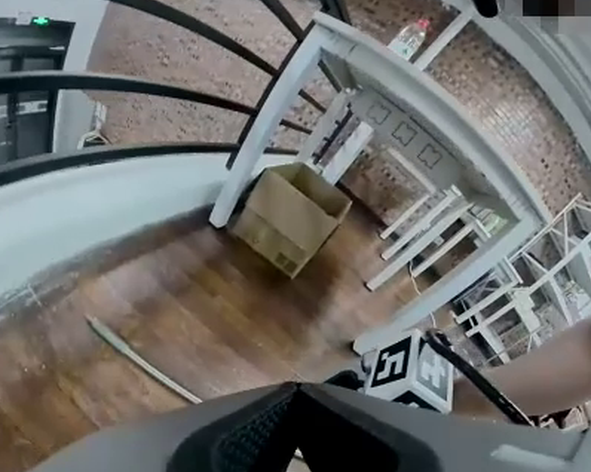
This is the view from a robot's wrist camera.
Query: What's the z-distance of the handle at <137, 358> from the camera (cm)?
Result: About 36.3 centimeters.
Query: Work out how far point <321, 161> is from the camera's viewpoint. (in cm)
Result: About 241.3 centimeters.
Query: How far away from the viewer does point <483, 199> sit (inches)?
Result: About 29.0 inches.
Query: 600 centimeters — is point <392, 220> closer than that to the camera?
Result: Yes.
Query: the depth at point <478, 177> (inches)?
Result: About 25.2 inches.
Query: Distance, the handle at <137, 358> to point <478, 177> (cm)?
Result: About 108.3 centimeters.
